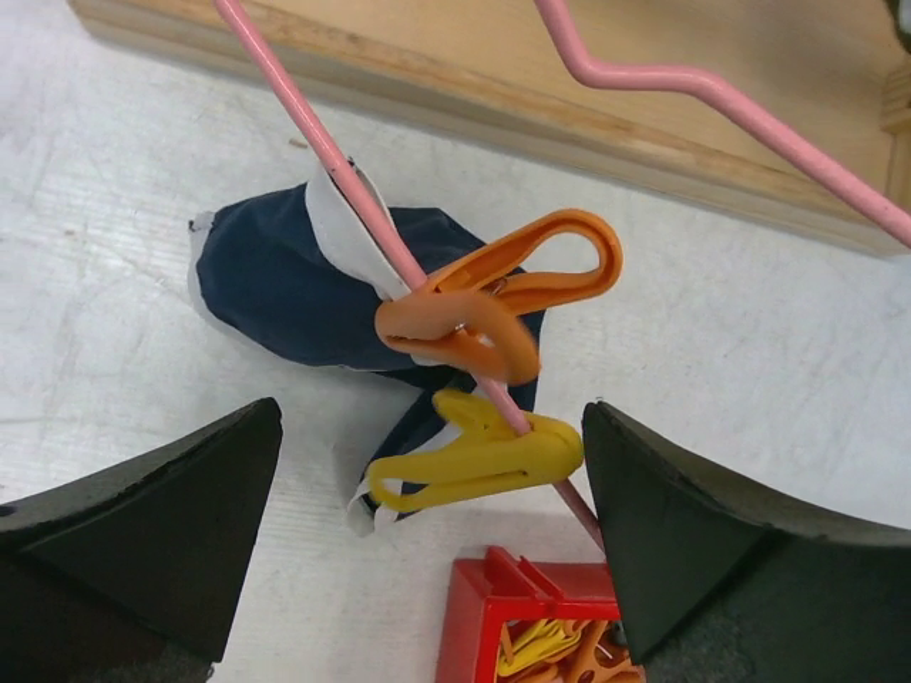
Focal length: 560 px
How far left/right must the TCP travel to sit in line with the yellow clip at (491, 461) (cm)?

1.5 centimeters to the right

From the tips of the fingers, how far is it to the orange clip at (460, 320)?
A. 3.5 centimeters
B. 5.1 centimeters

B

